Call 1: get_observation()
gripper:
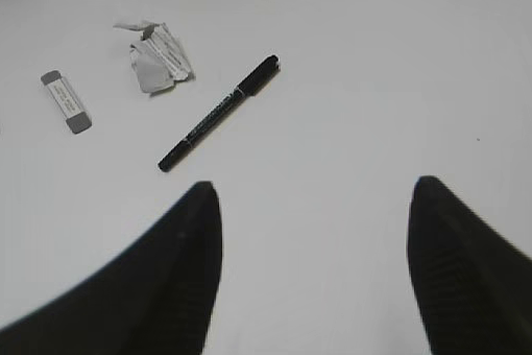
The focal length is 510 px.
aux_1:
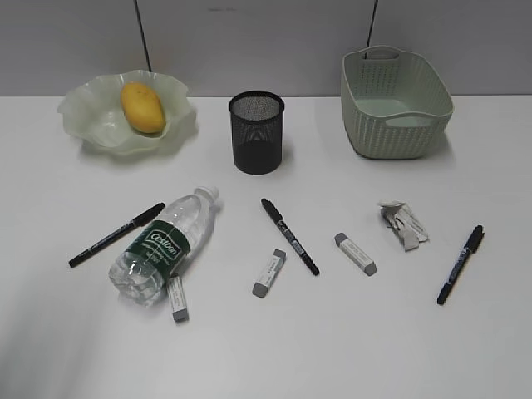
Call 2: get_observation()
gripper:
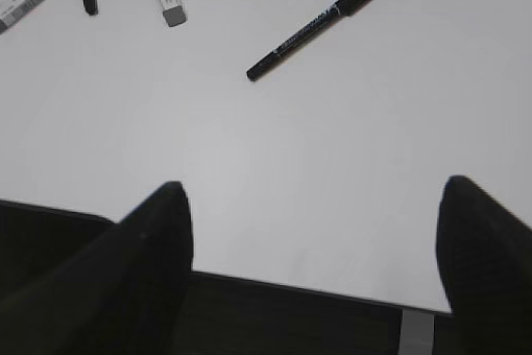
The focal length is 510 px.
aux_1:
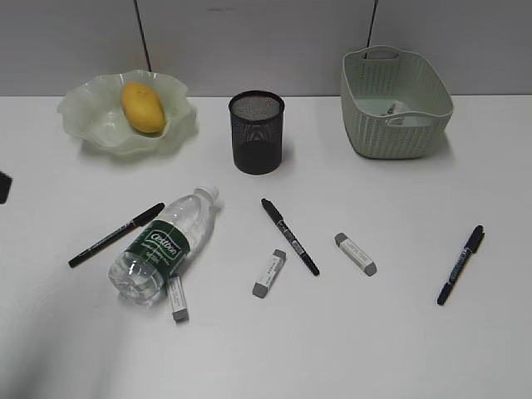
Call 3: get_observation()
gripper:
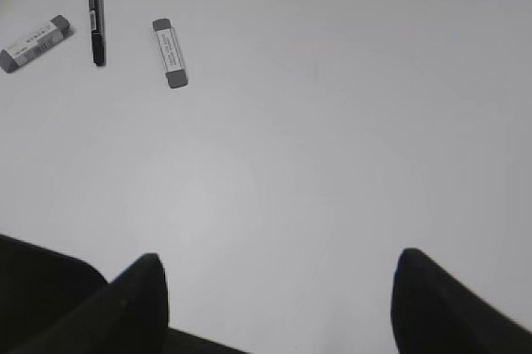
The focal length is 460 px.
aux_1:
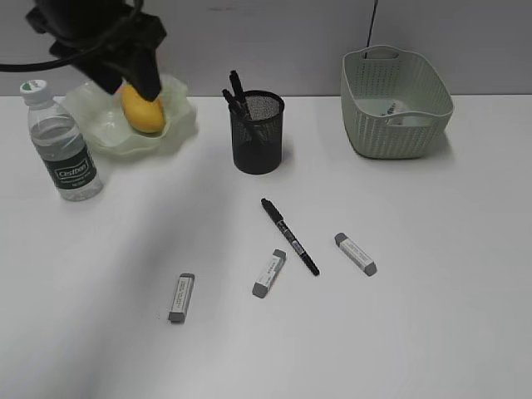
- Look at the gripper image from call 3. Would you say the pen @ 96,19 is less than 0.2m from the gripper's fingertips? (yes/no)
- no
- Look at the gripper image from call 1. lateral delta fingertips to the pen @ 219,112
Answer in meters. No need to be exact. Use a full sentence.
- Relative to the jaws, the side-to-side position of the pen @ 219,112 is 0.07m to the left.
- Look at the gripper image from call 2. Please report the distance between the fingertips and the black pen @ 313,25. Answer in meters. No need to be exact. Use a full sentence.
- From the fingertips, the distance to the black pen @ 313,25 comes to 0.29m.
